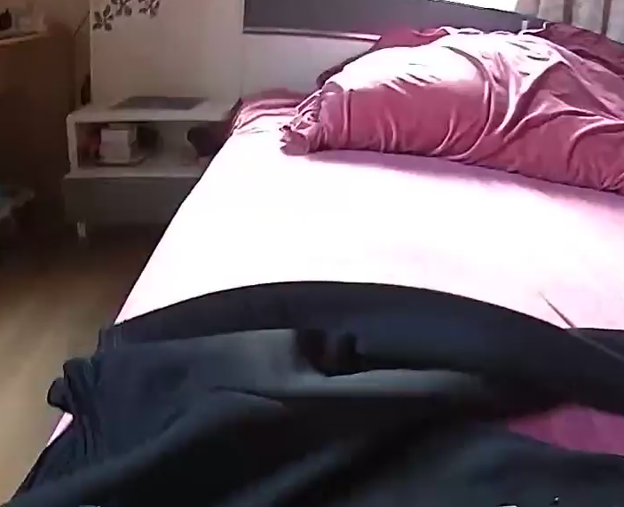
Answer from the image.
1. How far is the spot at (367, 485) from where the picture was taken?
~0.34 metres.
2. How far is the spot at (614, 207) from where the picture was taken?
~1.07 metres.
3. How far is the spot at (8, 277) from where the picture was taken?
~1.53 metres.
